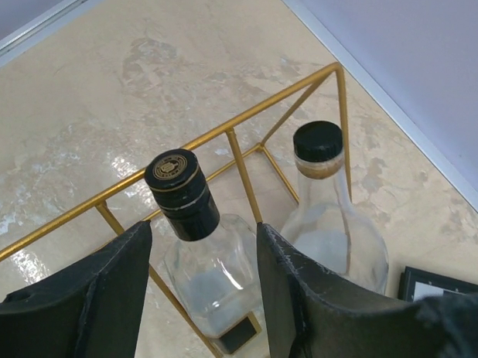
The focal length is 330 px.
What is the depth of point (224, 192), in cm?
39.8
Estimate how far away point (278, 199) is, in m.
0.405
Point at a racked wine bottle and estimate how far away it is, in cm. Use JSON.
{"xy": [209, 260], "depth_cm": 20.5}
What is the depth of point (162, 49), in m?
0.420
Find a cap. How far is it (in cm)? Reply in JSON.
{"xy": [319, 135], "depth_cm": 19.2}
